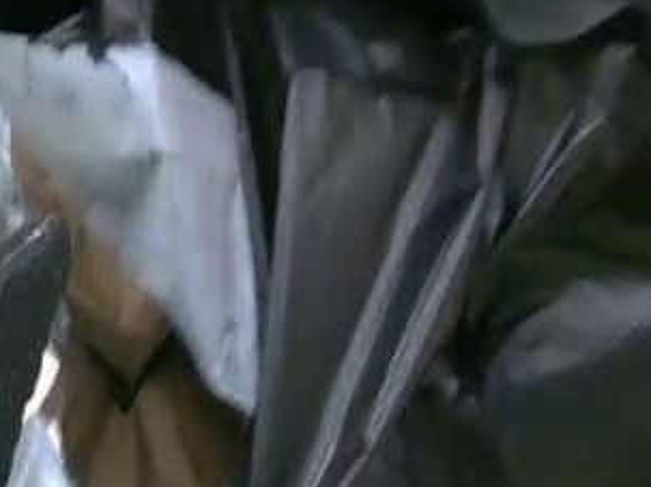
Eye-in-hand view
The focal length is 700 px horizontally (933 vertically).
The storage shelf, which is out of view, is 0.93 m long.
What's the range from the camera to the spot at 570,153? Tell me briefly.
Approximately 26.6cm.
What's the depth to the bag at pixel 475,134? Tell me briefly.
Approximately 28.1cm.
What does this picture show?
It is a blurry close-up of shiny, creased dark plastic beside a pale, ragged-edged sheet and a tan area with a black V shape.
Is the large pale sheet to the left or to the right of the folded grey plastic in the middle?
Left
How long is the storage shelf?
The storage shelf is 0.93 m long.
